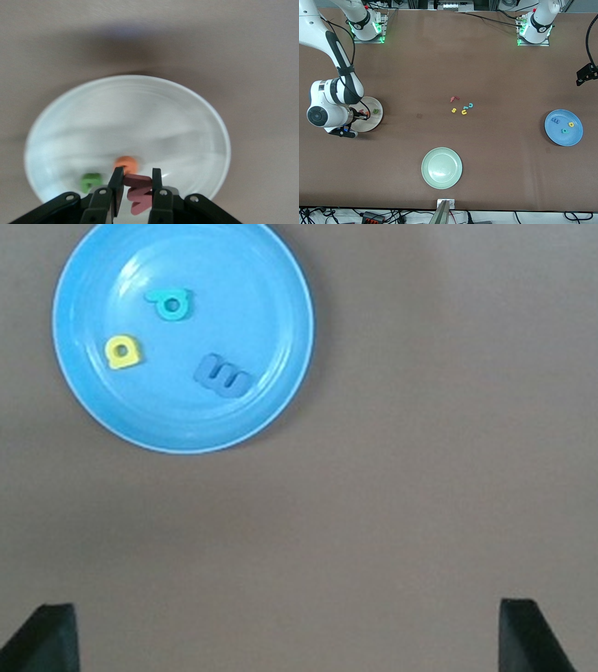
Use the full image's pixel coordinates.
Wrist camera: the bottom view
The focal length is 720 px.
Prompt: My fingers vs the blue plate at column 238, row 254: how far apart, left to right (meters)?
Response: 0.067 meters to the left.

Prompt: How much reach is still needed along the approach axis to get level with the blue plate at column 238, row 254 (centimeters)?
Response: 40.1 centimeters.

